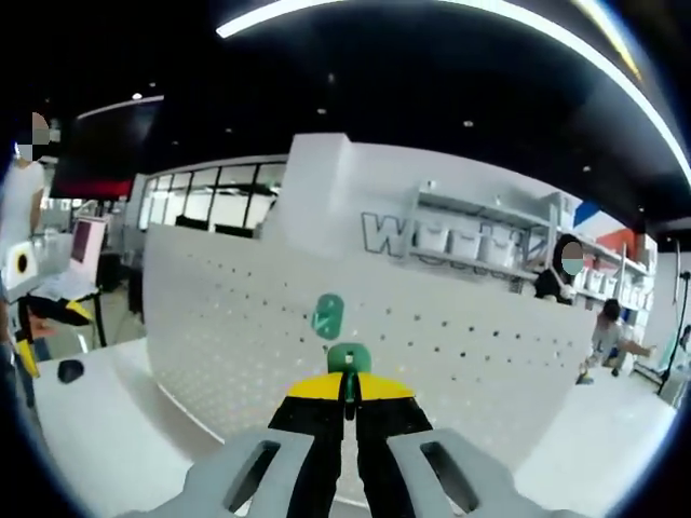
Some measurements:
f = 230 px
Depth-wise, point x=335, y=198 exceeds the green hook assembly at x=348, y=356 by 246.5 cm.
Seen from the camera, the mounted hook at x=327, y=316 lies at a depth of 21.2 cm.
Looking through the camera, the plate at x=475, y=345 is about 17.6 cm away.
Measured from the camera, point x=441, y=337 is 18.5 cm away.
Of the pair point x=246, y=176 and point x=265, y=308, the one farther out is point x=246, y=176.
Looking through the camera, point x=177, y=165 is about 391.1 cm away.
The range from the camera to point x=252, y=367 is 24.3 cm.
